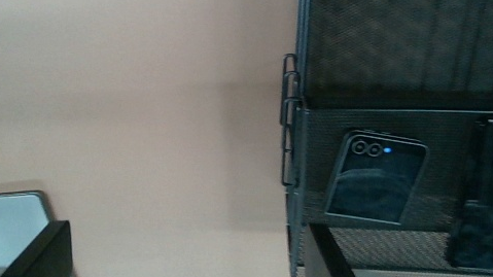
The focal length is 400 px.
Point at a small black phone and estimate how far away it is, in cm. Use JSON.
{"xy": [379, 164], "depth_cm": 34.7}
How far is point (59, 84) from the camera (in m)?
0.50
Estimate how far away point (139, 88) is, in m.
0.49
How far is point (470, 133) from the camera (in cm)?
33.3
